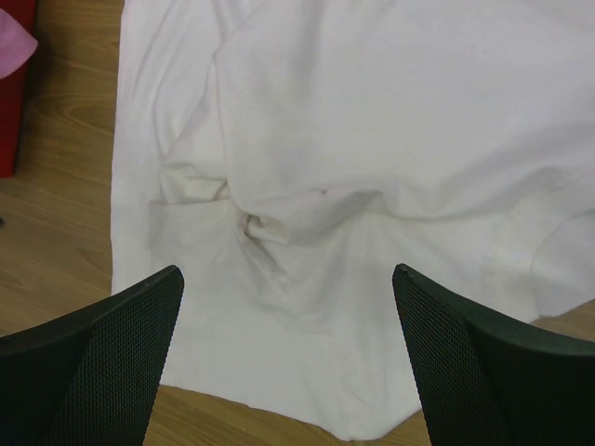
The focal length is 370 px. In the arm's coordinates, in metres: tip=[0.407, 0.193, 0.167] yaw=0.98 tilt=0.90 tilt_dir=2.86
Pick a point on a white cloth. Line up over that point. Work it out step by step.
White cloth: at (310, 146)
Where the gripper would land: (358, 244)
Gap right in the image ≈ -0.038 m
Gap up in the image ≈ 0.079 m
Image right, in the arm's axes = (cos(yaw), sin(yaw)) = (cos(0.98), sin(0.98)) = (0.557, 0.830)
Image up, in the arm's axes = (-sin(yaw), cos(yaw)) = (-0.830, 0.557)
Move = gap right × image right + gap up × image up = -0.038 × (0.557, 0.830) + 0.079 × (-0.830, 0.557) = (-0.087, 0.012) m
New position = tip + move = (0.407, 0.193) + (-0.087, 0.012) = (0.320, 0.205) m
Length of the move = √((-0.087)² + 0.012²) = 0.088 m
Lined up before the move (within 0.02 m)? 0.088 ≥ 0.02, so no
